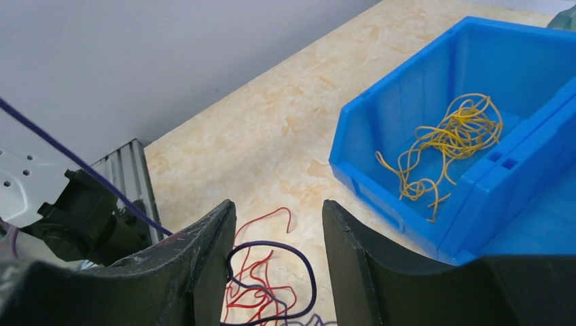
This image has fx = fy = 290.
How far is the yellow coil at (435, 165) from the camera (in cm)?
32.3
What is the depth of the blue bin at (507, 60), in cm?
31.5
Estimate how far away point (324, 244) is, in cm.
34.6
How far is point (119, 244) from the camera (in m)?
0.386
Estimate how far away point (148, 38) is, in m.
0.564
